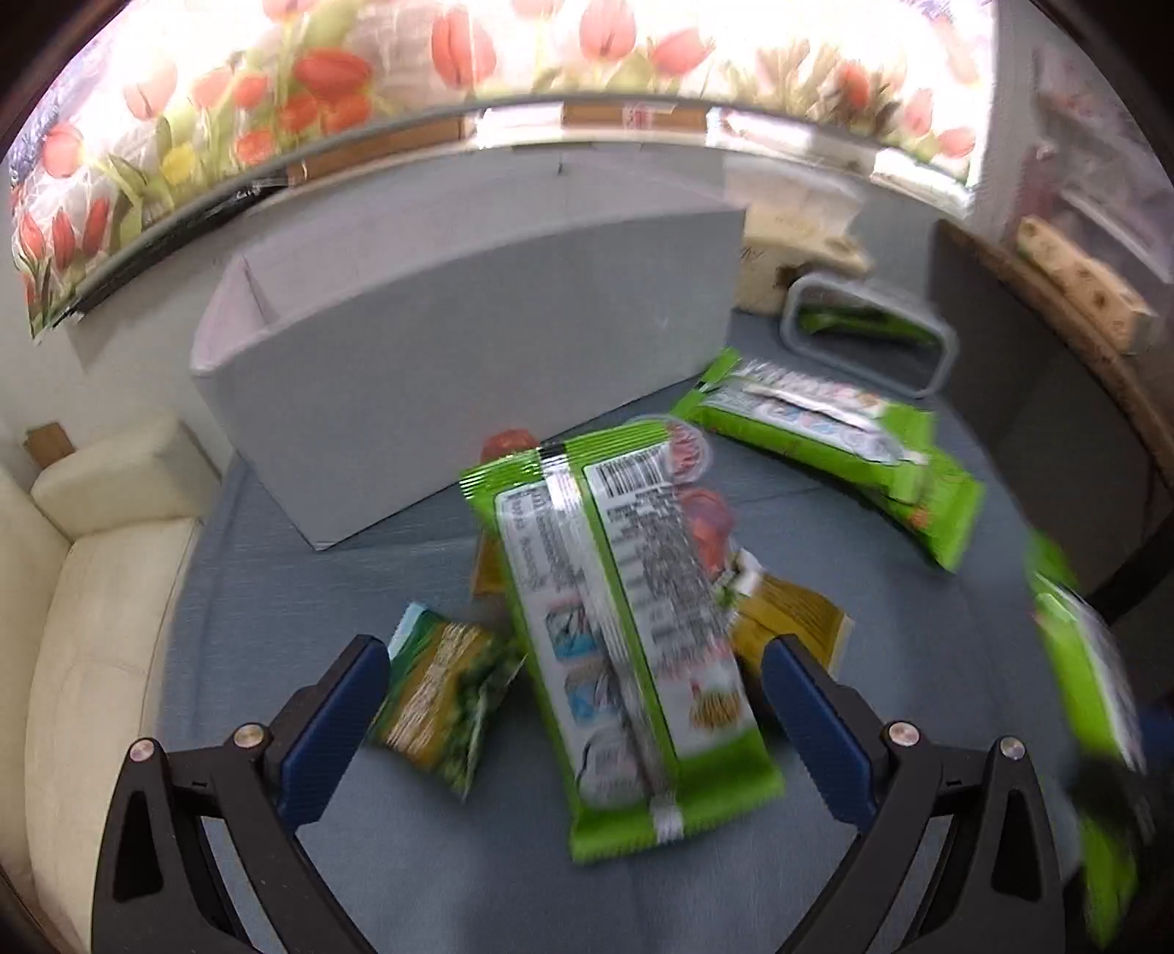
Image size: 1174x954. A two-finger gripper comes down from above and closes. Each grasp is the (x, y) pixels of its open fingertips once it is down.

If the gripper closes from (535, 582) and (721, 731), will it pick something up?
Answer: No

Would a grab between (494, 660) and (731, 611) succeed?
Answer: Yes

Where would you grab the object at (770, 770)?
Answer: [[502, 688], [732, 617]]

